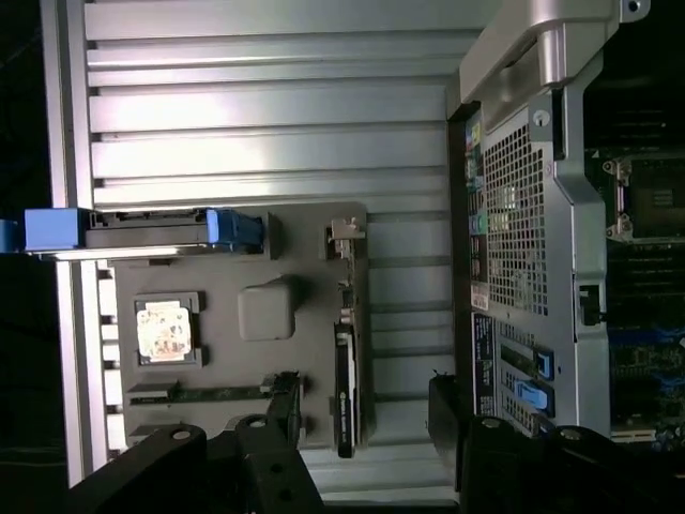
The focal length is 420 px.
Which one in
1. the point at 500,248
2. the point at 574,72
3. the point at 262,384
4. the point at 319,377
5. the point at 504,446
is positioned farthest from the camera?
the point at 319,377

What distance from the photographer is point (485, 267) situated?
0.319 metres

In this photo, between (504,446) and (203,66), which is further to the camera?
(203,66)

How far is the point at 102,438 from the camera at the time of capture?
366mm

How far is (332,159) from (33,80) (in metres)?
1.232

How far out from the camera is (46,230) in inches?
8.07

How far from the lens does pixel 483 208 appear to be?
319 millimetres

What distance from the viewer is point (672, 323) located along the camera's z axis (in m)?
0.352

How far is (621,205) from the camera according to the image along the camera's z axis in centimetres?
34.4

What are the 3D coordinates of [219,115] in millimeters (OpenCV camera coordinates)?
(-104, -127, 361)

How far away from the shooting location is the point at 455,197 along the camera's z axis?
1.150ft

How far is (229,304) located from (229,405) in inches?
3.24

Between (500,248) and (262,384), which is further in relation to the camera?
(262,384)

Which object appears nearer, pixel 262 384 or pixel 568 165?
pixel 568 165

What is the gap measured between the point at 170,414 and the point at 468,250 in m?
0.290

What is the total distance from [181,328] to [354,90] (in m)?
0.248

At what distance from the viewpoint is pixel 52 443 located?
1178mm

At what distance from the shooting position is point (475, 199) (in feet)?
1.097

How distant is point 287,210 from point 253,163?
5.1 centimetres

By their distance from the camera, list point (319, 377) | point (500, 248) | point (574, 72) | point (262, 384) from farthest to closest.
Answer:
1. point (319, 377)
2. point (262, 384)
3. point (500, 248)
4. point (574, 72)

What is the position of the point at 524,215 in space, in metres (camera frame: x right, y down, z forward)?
(0.109, -0.028, 0.250)

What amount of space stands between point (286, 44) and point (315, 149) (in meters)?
0.093

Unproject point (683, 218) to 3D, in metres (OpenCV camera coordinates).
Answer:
(0.287, -0.036, 0.350)
